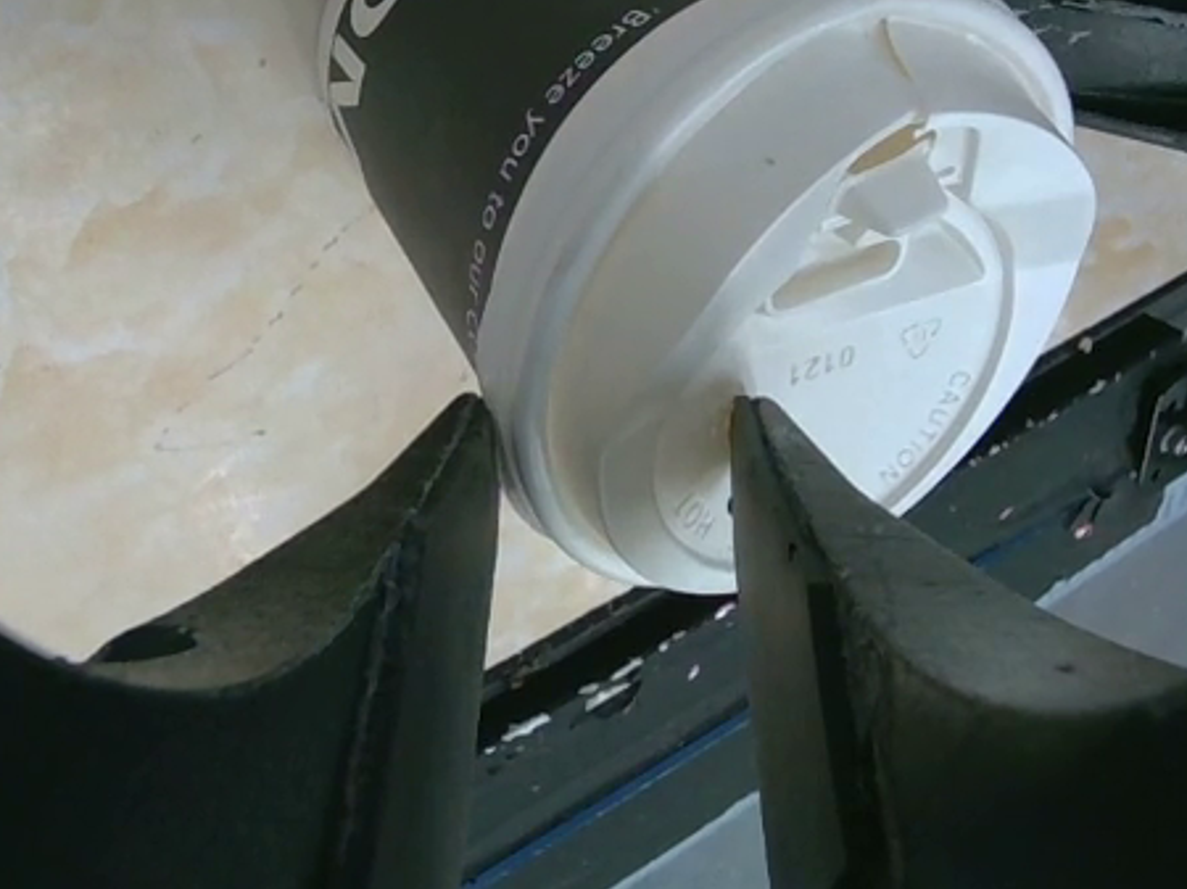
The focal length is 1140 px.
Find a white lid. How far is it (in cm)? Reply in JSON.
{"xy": [800, 236], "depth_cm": 12.3}
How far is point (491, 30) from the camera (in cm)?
15.8
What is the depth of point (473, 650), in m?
0.124
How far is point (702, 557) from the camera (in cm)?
15.1
